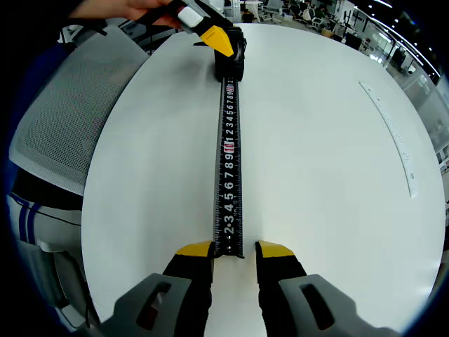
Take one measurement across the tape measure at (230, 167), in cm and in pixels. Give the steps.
Real size ≈ 2.3 cm
Edge pixels: (216, 167), (241, 167)
Size in the image = 241 - 216 = 25 px
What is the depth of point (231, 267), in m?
0.121
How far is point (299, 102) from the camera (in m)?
0.185
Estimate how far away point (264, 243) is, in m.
0.103
